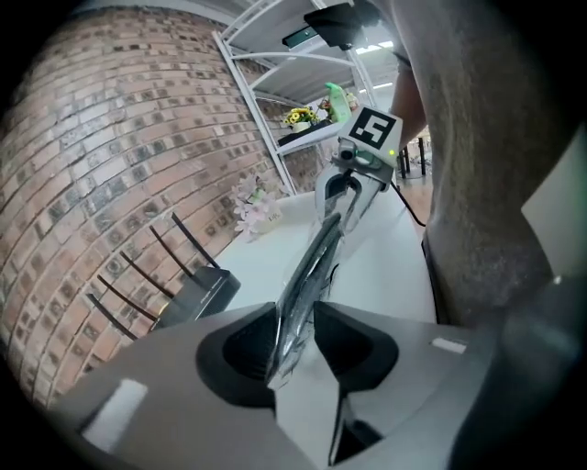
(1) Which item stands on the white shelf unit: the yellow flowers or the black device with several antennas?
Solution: The yellow flowers
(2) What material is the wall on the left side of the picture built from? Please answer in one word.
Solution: Brick
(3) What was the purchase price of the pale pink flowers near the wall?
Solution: The price of the flowers cannot be determined from the photo.
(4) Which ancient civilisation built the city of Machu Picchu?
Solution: Machu Picchu was built by the Inca civilisation.
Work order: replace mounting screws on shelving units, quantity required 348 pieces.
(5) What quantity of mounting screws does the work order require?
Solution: The work order requires 348 pieces.
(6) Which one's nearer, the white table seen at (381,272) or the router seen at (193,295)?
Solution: The white table.
